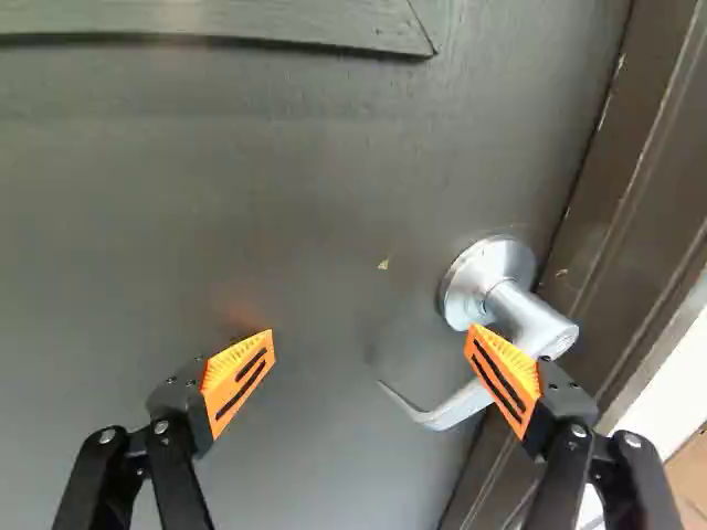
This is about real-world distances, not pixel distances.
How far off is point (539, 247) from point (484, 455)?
29.3 cm

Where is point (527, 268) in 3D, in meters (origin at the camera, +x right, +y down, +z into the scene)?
(0.131, -0.005, 0.210)

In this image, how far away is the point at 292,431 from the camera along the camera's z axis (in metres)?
0.224

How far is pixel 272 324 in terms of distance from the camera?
0.169m

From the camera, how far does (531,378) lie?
12.7 cm

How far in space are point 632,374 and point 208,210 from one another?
11.93 inches

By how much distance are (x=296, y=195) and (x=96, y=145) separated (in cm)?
8.1

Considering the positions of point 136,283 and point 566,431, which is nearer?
point 566,431

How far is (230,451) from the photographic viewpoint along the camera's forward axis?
8.28 inches

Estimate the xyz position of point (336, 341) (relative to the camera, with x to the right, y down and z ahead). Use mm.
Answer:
(-19, 49, 195)

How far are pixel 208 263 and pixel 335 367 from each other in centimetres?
11.9

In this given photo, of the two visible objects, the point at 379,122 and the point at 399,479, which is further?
the point at 399,479

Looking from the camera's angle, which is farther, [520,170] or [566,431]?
[520,170]

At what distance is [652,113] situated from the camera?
152 mm

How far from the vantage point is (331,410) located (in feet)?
0.749

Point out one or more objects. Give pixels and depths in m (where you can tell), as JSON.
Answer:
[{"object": "silver lever", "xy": [445, 412]}, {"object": "dark door", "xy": [222, 166], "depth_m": 0.122}]

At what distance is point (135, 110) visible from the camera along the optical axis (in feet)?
0.339

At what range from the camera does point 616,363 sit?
19.8 centimetres
